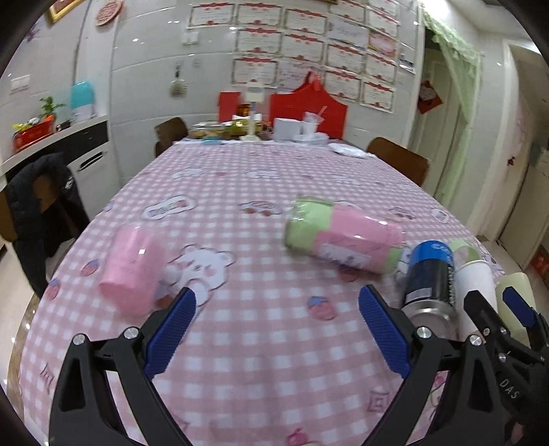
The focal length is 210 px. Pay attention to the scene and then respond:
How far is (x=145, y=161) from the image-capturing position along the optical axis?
116.8 centimetres

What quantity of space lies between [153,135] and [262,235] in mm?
1255

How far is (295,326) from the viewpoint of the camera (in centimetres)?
17.6

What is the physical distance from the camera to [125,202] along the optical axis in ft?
1.033

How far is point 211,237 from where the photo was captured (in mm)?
268

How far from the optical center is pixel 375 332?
0.290ft

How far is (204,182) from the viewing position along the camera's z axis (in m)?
0.408

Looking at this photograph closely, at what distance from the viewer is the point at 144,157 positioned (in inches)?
45.40

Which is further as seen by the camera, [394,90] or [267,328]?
[394,90]

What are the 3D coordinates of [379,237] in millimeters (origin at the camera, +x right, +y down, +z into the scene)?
(109, 8, 204)

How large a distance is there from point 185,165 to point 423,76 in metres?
2.513

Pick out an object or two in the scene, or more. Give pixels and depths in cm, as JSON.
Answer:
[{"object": "checked tablecloth", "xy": [274, 343], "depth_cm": 16.1}, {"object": "pink cup", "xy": [132, 270], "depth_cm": 14.2}]

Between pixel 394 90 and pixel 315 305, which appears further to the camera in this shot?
pixel 394 90

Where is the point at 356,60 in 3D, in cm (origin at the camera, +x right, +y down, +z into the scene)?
(50.9, -106.8, 94.4)

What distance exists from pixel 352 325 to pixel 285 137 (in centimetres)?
82.8

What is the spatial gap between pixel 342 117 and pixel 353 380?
3.837 feet

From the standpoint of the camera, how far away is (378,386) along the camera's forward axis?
12.6cm

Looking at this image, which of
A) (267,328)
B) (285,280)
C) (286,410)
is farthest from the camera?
(285,280)
